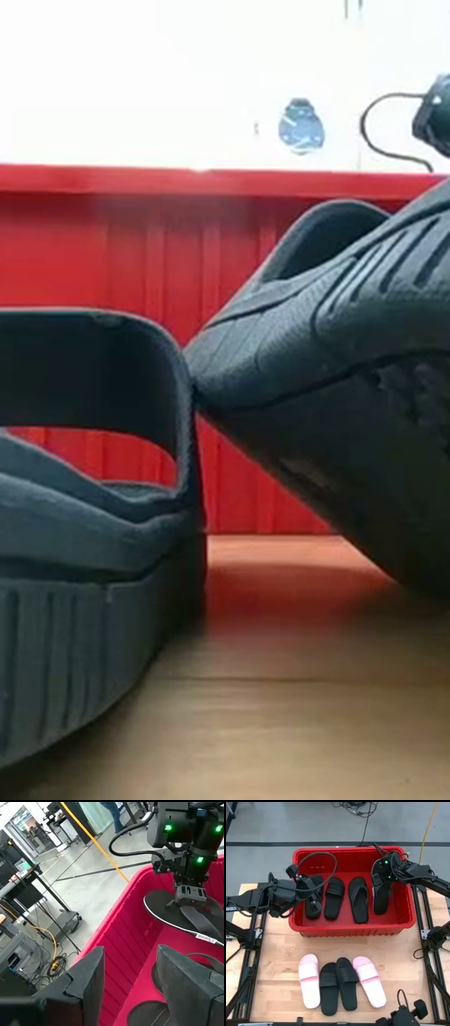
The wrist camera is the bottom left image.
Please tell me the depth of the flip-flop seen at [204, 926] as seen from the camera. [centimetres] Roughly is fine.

39

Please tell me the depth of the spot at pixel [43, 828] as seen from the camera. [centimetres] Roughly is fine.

555

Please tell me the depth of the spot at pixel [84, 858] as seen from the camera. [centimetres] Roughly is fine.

504

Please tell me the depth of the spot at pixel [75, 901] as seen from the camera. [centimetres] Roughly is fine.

349

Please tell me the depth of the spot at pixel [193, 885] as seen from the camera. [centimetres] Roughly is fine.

41

